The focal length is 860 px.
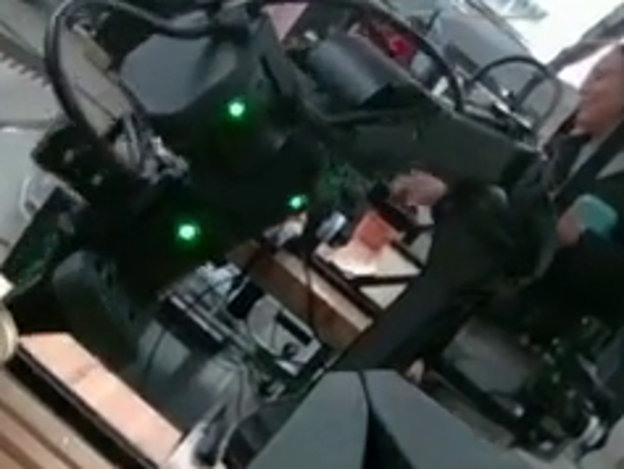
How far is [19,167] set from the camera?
3.570m

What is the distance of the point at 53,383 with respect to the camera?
0.805 metres

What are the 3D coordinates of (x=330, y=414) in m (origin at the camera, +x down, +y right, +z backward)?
(0.019, 0.002, -0.089)

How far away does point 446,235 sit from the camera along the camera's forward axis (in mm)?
676

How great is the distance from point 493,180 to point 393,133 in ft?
0.467

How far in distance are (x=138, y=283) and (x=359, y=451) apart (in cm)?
38.6

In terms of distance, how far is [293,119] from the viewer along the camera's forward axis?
430 mm

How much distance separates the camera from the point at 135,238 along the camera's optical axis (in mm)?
449

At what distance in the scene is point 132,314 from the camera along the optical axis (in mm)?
435

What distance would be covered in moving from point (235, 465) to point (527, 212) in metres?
0.410

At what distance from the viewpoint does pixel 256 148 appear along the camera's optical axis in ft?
1.374

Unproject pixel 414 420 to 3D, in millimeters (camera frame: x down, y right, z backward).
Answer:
(19, 10, -87)

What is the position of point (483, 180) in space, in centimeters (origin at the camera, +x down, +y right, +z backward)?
(-3.4, 11.0, -55.6)

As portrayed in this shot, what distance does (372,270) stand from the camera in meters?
2.007

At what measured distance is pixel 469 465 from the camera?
76mm
